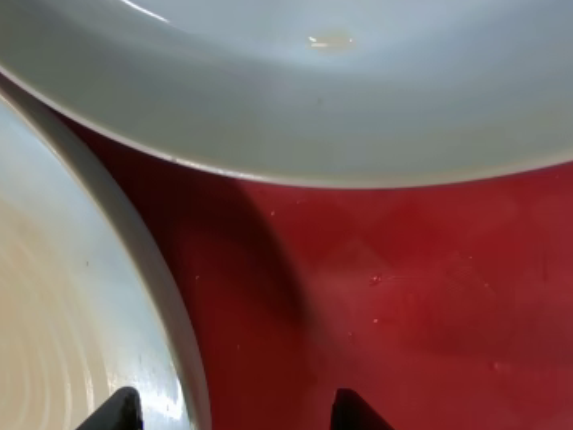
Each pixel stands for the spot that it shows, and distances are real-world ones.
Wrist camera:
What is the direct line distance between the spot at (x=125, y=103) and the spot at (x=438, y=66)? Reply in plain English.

From the spot at (x=125, y=103) to the spot at (x=438, y=66) it is 0.051 metres.

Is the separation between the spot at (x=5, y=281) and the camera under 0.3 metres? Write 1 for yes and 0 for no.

1

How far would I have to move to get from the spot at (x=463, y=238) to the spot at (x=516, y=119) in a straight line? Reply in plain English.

The actual distance between the spot at (x=463, y=238) and the spot at (x=516, y=119) is close to 0.029 metres.

